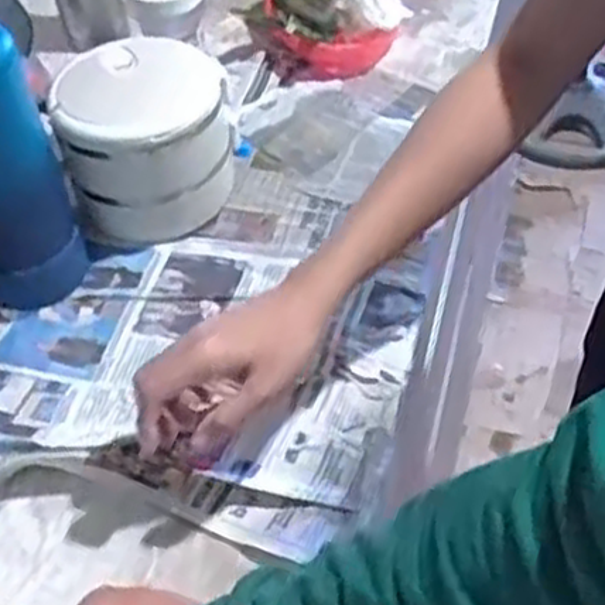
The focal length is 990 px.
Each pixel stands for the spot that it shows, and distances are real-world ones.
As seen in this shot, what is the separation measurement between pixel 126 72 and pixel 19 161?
0.14 metres

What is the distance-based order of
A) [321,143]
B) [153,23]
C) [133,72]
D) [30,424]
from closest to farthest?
[30,424] < [133,72] < [321,143] < [153,23]

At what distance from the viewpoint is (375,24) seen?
42.01 inches

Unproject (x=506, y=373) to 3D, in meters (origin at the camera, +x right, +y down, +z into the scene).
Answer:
(0.407, 0.142, 1.967)

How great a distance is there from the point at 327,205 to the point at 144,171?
0.17m

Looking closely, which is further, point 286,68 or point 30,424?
point 286,68

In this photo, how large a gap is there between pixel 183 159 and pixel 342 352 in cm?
23.5

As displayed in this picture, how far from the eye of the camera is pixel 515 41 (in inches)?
27.53

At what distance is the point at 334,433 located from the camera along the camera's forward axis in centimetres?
76.1

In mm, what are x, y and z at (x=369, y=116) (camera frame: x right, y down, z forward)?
(69, -191, 1008)

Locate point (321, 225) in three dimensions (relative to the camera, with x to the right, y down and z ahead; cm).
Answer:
(1.8, -7.0, 90.4)

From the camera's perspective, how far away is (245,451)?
0.76m

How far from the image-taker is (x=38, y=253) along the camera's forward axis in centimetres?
84.4

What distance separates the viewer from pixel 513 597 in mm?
430

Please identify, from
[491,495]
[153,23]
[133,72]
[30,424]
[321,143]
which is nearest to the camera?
[491,495]

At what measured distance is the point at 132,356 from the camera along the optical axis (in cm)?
83.7

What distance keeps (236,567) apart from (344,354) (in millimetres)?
188

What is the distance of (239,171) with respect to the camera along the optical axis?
0.95 metres

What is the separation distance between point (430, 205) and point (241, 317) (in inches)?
6.56

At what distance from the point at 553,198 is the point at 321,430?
5.011ft

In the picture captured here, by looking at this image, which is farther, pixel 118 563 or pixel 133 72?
pixel 133 72

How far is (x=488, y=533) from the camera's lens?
0.44 meters

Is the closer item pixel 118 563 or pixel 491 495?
pixel 491 495
